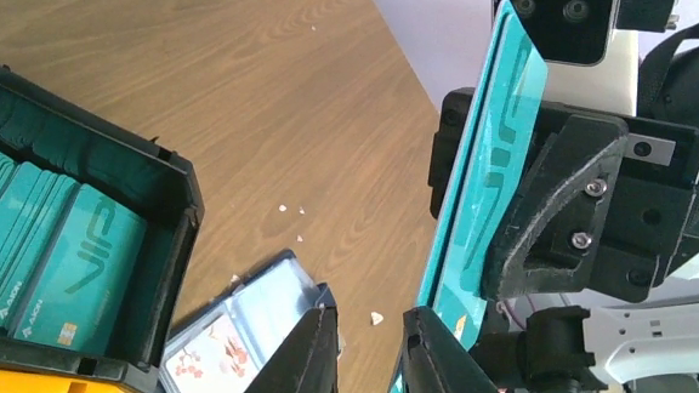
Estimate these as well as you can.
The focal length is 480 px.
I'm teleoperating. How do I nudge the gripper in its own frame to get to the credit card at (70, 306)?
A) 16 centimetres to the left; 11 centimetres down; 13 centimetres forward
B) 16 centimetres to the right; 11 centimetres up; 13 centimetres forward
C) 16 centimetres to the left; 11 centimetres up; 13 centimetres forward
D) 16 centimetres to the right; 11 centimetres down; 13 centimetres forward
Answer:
A) 16 centimetres to the left; 11 centimetres down; 13 centimetres forward
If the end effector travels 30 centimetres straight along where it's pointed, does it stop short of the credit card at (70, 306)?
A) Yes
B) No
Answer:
B) No
